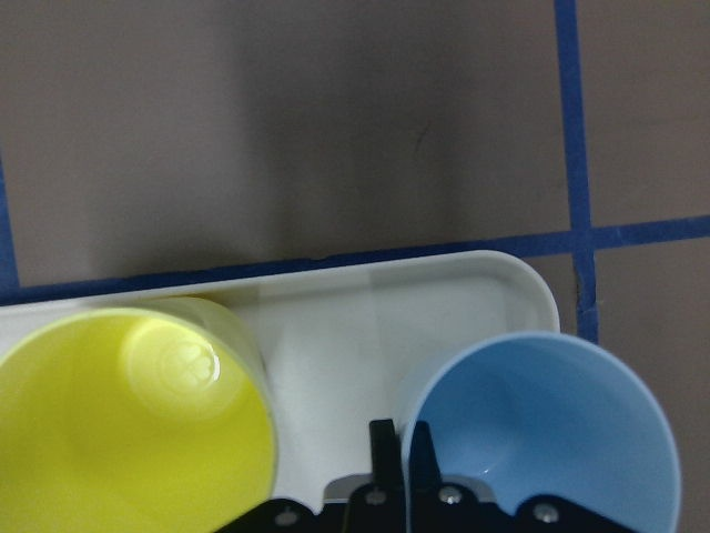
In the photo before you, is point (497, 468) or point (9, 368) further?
point (497, 468)

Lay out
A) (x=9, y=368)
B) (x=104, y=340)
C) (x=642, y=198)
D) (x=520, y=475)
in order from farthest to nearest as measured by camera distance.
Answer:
1. (x=642, y=198)
2. (x=520, y=475)
3. (x=104, y=340)
4. (x=9, y=368)

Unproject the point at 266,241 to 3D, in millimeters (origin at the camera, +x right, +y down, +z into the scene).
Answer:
(-38, -11, 214)

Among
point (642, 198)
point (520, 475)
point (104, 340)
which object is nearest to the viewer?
point (104, 340)

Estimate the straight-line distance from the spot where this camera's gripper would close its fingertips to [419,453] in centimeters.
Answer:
2.6

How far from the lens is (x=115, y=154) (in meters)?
0.20

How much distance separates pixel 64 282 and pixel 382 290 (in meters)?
0.13

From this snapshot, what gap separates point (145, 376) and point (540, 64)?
208mm

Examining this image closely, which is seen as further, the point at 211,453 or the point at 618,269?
the point at 618,269

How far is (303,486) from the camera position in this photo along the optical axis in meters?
0.22

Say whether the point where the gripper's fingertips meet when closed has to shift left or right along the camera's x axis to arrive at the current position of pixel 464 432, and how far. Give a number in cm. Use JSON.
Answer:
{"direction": "right", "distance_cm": 3.2}

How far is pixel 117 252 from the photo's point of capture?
207 millimetres

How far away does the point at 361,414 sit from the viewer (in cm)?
22.5

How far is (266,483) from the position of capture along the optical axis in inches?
6.32

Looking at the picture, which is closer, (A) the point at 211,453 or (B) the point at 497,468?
(A) the point at 211,453

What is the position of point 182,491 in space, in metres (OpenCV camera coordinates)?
(-0.058, 0.074, 0.170)

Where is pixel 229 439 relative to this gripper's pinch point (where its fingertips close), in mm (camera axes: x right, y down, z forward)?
(-61, 6, 32)

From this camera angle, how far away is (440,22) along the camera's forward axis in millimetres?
216

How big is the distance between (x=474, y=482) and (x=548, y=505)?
0.02 metres

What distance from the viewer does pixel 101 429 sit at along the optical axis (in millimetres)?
176

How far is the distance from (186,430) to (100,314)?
59mm

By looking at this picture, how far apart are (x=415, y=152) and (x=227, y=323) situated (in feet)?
0.34

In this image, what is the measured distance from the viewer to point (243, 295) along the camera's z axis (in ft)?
0.70

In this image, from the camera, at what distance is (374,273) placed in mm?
220

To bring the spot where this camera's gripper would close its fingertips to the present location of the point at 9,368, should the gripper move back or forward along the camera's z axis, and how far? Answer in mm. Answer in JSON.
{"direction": "back", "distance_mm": 25}

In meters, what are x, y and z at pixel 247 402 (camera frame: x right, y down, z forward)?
(-0.042, 0.052, 0.198)

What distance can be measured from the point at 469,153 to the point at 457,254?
4.4cm
